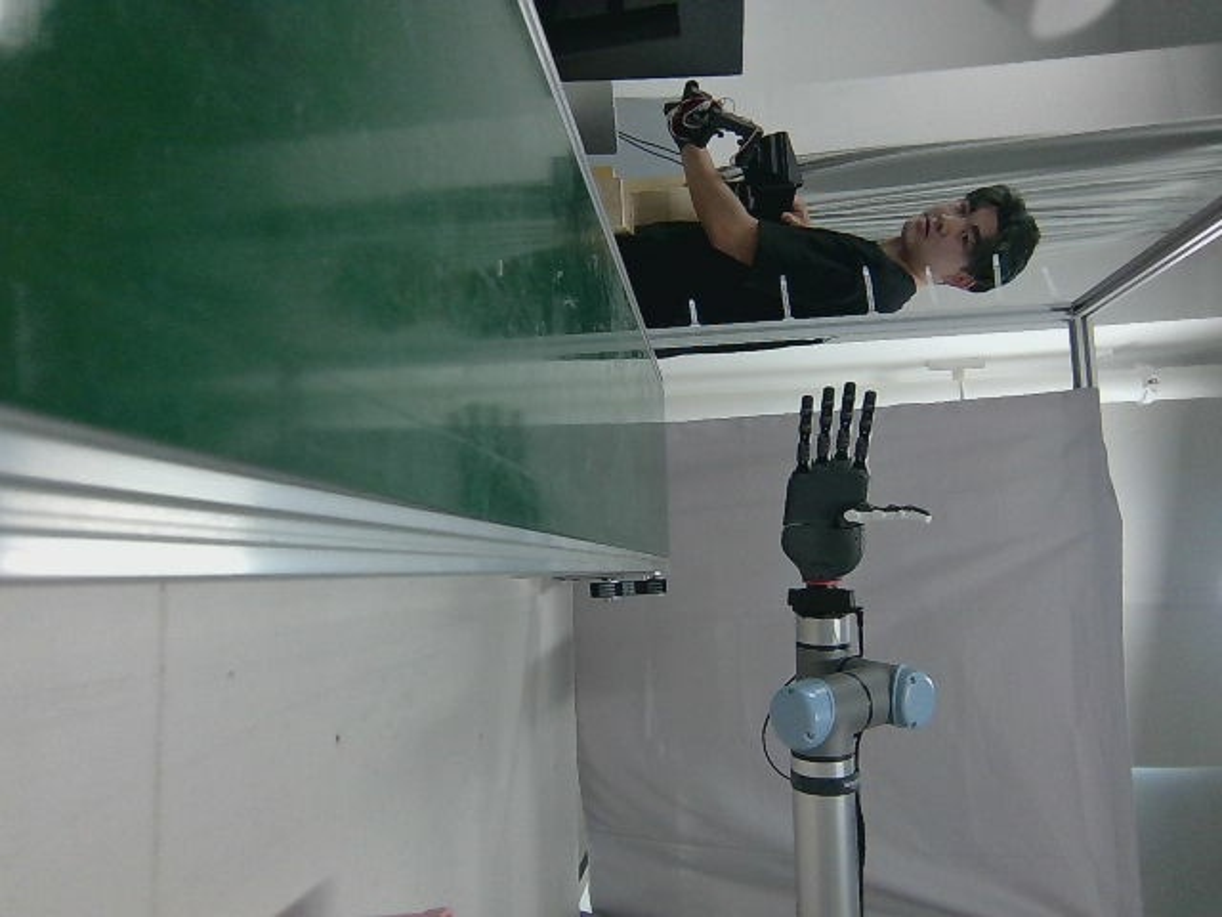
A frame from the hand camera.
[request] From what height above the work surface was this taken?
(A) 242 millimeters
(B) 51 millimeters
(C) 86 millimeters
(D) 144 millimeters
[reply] (C)
